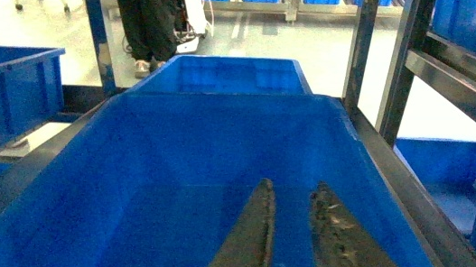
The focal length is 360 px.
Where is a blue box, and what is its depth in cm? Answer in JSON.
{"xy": [209, 74], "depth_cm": 100.9}
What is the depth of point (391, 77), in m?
0.920
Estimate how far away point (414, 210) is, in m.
0.535
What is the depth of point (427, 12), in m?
0.829
